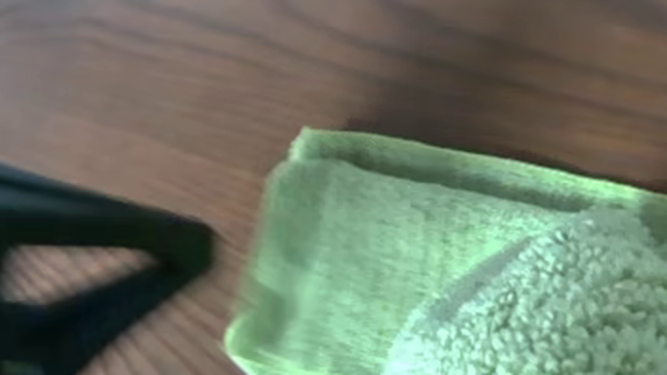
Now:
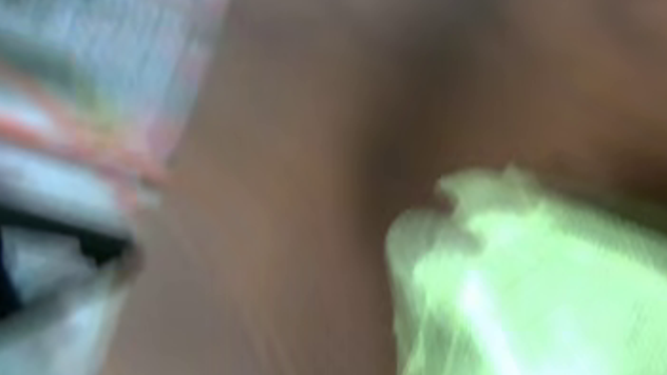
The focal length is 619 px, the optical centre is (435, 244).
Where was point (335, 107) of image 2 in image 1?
[126, 86]
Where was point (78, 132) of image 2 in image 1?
out of view
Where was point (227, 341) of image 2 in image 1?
hidden
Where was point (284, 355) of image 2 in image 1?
hidden
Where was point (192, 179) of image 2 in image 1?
out of view
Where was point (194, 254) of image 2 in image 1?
out of view
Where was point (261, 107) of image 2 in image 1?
[41, 94]
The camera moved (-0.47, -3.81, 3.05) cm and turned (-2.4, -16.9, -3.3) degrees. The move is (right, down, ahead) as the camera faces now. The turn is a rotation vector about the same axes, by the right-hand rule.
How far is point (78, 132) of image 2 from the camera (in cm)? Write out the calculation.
Match in image 1: out of view, so can't triangulate
Estimated depth ≈ 86.6 cm
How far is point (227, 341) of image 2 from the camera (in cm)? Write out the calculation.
Match in image 1: hidden, so can't triangulate
Estimated depth ≈ 45.6 cm
